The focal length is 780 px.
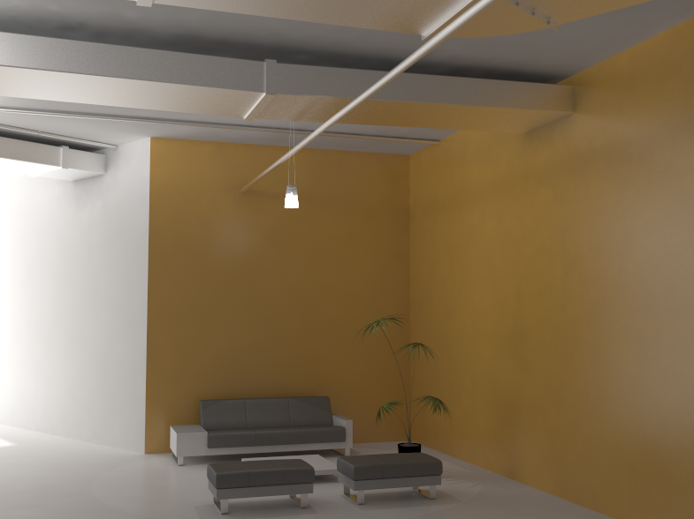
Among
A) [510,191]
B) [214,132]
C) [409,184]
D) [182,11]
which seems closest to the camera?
[182,11]

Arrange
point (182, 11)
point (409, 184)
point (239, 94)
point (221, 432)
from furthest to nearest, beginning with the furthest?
point (409, 184) > point (221, 432) > point (239, 94) > point (182, 11)

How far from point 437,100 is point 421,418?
5.67 m

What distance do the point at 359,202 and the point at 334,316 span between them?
1814 millimetres

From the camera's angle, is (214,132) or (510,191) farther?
(214,132)

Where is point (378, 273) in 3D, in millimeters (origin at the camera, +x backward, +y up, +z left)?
(-12215, -213, -493)

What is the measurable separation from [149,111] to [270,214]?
8.55ft

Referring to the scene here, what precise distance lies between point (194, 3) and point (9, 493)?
5.88 m

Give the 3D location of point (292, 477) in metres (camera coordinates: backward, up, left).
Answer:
(-7.83, -2.18, 0.55)

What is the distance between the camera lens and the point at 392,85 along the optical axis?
7.70 m

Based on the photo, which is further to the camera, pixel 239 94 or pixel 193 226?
pixel 193 226

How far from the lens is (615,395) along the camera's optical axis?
7613mm

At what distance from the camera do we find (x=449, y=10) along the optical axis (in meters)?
5.58

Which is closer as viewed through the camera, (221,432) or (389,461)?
(389,461)

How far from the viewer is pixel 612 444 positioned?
25.1 ft

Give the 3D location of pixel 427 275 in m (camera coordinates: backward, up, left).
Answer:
(-11.76, -0.24, -1.20)

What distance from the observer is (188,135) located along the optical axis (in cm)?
1113

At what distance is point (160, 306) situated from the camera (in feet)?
36.4

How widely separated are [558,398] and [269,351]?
4.60m

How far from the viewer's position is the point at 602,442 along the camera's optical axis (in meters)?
7.79

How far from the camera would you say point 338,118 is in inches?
285

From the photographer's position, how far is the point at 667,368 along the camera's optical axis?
6.97m

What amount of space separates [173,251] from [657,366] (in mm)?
6785
